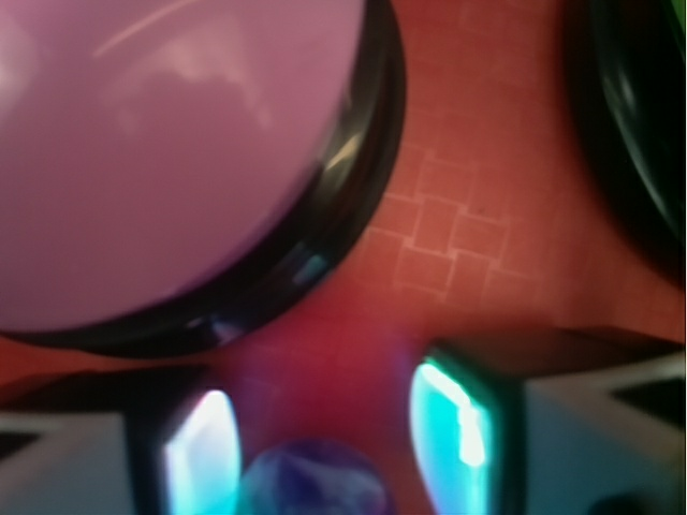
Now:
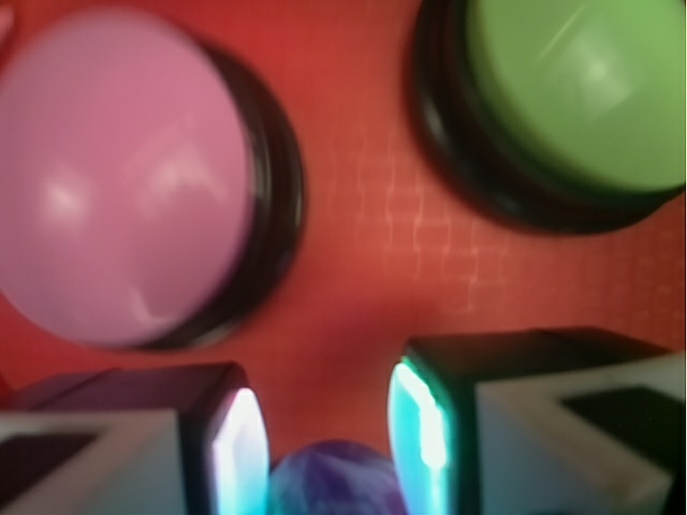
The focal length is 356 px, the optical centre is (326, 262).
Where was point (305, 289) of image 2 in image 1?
[356, 303]
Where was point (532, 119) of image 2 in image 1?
out of view
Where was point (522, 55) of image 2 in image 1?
out of view
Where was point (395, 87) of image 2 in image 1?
[547, 35]
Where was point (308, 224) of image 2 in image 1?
[383, 202]
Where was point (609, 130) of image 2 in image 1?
out of view
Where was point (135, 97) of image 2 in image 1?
out of view
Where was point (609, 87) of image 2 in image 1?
out of view
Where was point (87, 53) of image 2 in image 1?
out of view
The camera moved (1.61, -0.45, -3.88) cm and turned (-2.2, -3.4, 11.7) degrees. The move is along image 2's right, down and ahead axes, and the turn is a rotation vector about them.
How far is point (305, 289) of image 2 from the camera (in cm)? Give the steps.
Same point in image 1: (356, 303)
Lens distortion: small
Corrected for the turn = (356, 303) rotated by (2.2, 3.4, -11.7) degrees = (383, 280)
Shift in x = 383 − 305 = 78 px
Pixels from centre = 383 − 326 = 57 px
Depth = (focal length × move right − pixels from centre × move ahead) ÷ shift = (356 × 1.61 − 57 × (-3.88)) ÷ 78 = (573.16 − (-221.16)) ÷ 78 = 794.32 ÷ 78 = 10.2 cm
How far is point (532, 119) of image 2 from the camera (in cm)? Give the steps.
Same point in image 1: out of view, so can't triangulate
Estimated depth ≈ 6.5 cm
